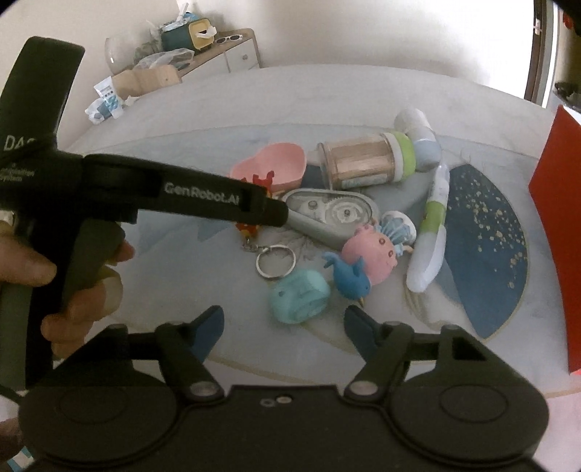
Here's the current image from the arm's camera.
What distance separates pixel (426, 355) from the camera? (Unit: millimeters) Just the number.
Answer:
76
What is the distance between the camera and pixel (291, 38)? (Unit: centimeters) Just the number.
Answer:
86.4
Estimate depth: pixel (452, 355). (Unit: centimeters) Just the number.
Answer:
6.4
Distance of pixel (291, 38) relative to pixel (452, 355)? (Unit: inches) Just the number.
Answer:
47.3
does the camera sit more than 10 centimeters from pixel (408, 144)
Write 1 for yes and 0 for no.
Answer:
1
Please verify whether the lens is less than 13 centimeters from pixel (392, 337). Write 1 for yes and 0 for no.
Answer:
1
